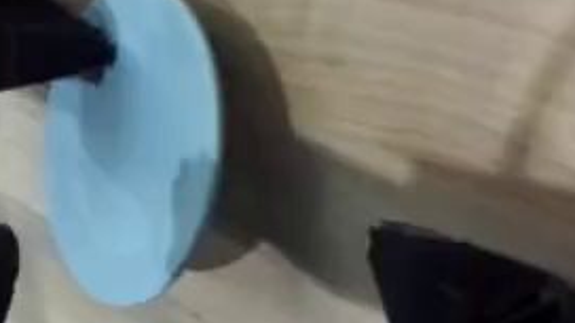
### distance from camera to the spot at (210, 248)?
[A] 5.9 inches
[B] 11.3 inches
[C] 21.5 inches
[B]

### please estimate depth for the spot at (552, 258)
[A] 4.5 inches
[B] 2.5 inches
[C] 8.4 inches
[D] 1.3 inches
[C]

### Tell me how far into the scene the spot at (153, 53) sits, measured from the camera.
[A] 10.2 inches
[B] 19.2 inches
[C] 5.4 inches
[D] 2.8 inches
[A]

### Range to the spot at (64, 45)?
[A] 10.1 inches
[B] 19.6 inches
[A]

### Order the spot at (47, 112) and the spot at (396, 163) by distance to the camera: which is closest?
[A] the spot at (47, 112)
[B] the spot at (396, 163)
[B]

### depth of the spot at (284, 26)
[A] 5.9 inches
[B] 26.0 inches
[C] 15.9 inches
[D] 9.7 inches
[D]

